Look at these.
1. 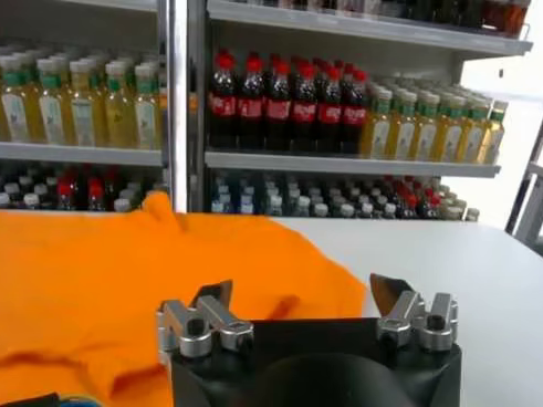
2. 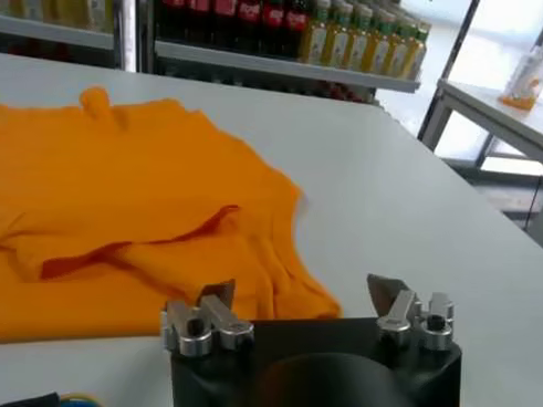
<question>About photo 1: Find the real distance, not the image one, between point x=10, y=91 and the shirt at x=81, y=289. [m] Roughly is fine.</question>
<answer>Somewhere around 0.79 metres.</answer>
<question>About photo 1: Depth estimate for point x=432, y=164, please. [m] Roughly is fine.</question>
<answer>That's 1.03 metres.</answer>
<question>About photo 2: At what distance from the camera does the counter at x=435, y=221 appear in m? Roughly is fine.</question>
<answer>It's about 0.40 metres away.</answer>
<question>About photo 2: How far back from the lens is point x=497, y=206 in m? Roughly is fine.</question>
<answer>Depth: 2.17 metres.</answer>
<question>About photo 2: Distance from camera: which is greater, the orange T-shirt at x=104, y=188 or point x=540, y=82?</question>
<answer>Point x=540, y=82 is farther.</answer>
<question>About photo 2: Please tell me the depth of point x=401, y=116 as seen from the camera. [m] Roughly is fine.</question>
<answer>Estimated at 1.92 metres.</answer>
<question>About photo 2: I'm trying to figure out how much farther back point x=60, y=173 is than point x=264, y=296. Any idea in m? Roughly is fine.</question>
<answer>Point x=60, y=173 is farther by 0.09 metres.</answer>
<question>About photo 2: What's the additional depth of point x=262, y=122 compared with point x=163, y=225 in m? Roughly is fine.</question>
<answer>About 0.24 metres further away.</answer>
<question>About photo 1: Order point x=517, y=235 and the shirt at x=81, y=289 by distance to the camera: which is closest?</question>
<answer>The shirt at x=81, y=289 is nearer.</answer>
